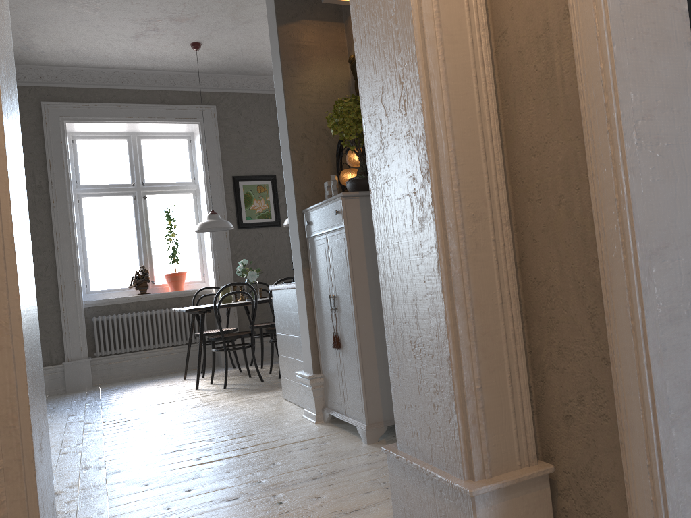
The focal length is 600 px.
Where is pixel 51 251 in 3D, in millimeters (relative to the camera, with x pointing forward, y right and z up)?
(6076, -3250, 79)

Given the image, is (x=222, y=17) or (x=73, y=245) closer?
(x=222, y=17)

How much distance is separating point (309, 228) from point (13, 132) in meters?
2.31

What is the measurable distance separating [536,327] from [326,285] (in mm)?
1961

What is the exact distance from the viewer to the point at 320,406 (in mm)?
3613

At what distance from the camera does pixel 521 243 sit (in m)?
1.62

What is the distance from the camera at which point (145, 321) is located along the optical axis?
6.51m

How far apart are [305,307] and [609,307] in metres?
2.53

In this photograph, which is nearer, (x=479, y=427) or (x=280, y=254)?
(x=479, y=427)

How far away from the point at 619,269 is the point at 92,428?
3.94 metres

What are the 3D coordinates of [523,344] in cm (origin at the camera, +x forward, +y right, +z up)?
(163, 42, -23)

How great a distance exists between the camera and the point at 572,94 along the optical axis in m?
1.41

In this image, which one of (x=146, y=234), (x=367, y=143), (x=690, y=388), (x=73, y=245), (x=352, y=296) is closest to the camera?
(x=690, y=388)

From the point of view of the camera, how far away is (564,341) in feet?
4.93

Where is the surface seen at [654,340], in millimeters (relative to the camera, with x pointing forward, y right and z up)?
(1248, 592, -170)

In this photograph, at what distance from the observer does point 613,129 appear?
4.14 feet

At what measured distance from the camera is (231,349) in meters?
5.29

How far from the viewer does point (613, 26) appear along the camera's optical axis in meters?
1.26

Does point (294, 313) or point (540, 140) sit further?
point (294, 313)

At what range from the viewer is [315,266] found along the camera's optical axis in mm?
3560

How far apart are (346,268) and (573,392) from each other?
178 centimetres

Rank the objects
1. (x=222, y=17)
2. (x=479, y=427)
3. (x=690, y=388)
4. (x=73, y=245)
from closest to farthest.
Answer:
(x=690, y=388), (x=479, y=427), (x=222, y=17), (x=73, y=245)

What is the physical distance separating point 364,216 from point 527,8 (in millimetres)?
1715
